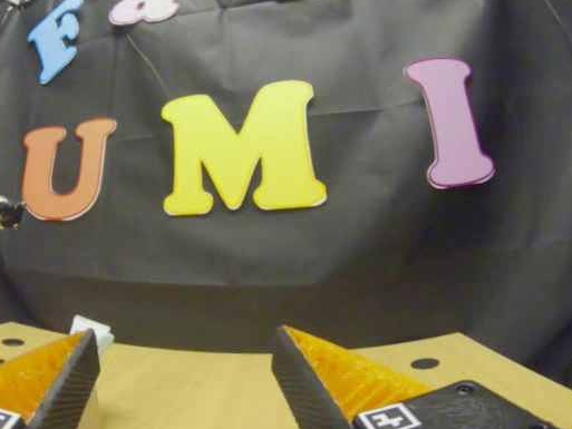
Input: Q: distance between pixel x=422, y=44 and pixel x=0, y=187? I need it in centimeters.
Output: 124.8 centimeters
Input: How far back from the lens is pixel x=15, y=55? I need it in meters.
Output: 0.959 meters
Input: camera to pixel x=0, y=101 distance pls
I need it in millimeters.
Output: 903 millimeters
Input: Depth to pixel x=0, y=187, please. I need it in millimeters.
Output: 829 millimeters
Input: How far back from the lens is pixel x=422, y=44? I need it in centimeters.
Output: 71.0 centimeters
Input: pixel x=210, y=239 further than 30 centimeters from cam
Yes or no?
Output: yes
